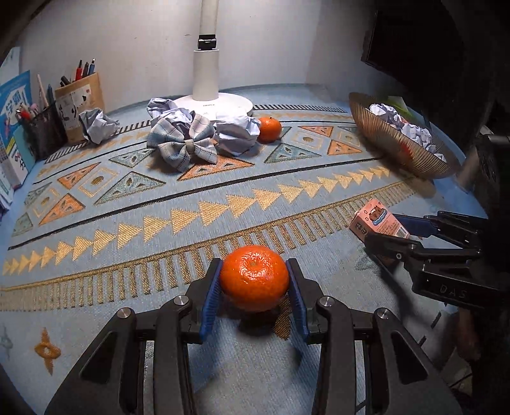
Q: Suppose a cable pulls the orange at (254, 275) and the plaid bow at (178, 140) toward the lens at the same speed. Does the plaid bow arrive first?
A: No.
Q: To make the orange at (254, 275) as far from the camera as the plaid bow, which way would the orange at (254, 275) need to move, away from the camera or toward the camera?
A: Away from the camera.
